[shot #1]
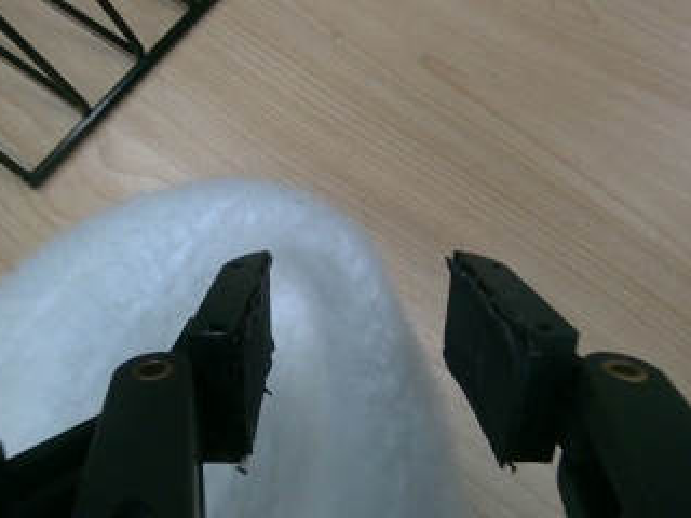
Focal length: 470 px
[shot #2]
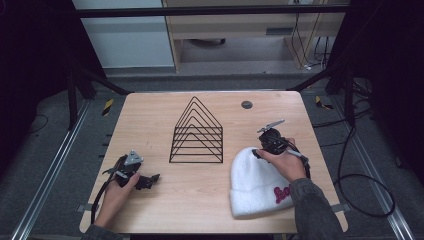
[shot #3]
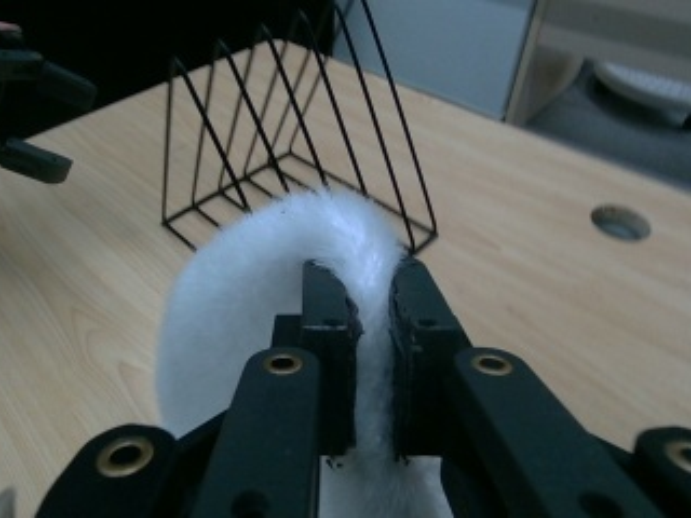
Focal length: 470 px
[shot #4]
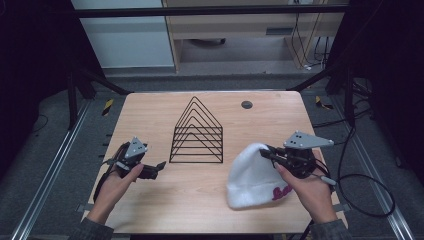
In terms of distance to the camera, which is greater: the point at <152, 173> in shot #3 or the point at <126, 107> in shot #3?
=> point at <126, 107> in shot #3
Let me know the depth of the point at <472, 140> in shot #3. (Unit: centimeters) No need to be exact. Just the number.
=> 52
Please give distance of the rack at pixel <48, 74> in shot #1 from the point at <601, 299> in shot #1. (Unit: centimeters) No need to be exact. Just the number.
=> 22
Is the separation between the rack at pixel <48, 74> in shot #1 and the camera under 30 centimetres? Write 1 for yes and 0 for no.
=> 1
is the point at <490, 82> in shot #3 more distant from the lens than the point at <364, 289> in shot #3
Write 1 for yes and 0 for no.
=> 1
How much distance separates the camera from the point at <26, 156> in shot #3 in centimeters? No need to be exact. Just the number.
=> 29
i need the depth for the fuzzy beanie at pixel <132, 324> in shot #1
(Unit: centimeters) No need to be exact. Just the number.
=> 15
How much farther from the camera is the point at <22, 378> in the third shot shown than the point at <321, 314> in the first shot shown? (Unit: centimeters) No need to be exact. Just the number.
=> 15
